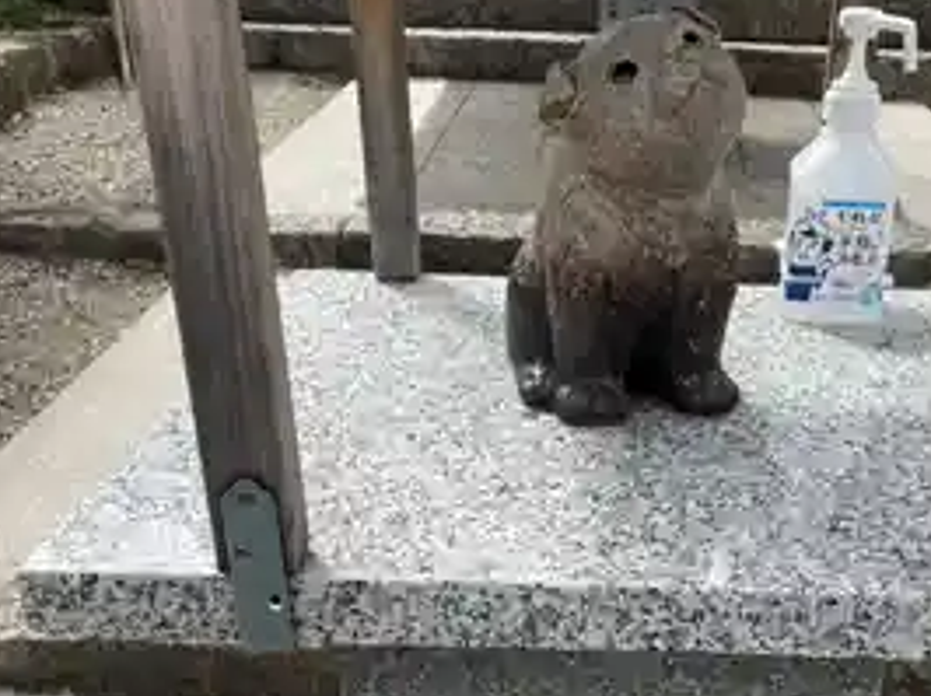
From where this photo was taken, how far away is the granite slab tabletop seen at <603, 505>? -> 134cm
What's the z-distance of the stone dog statue seen at <631, 225> from the camera? -> 136cm
In three-dimensional space, how far apart are the stone dog statue seen at <631, 225> and the granite slab tabletop seen at <603, 505>? -> 16cm
Find the distance between the surface at <334, 627> and the camera. -> 130cm
depth from camera for the hand sanitizer bottle seen at <845, 190> -> 149cm
